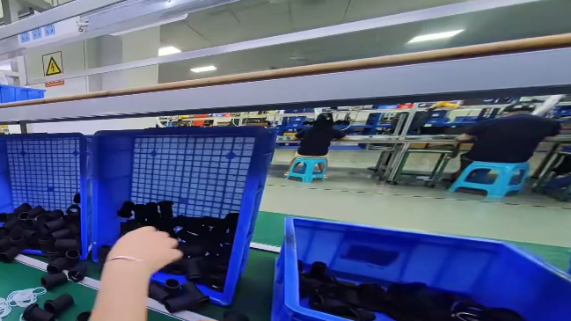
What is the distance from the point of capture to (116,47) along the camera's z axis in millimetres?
1884

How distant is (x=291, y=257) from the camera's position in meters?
0.640

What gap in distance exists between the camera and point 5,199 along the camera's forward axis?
2.077 ft

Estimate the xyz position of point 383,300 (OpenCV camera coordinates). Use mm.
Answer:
(192, 384, 790)

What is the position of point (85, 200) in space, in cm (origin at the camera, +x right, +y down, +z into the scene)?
(-41.1, 11.1, 60.9)

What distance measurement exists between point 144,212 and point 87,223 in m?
0.168

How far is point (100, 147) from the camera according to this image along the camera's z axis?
612 mm

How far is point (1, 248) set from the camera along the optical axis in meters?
0.495

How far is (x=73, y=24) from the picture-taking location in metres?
0.583

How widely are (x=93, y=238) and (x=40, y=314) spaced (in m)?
0.290

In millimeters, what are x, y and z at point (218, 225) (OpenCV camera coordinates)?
(-111, 202, 753)

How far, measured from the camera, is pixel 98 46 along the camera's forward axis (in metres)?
1.859

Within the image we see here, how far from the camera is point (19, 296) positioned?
1.286 feet

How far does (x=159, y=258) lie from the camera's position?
0.341m

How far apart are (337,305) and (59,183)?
76.8 centimetres

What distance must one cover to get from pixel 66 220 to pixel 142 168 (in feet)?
0.995
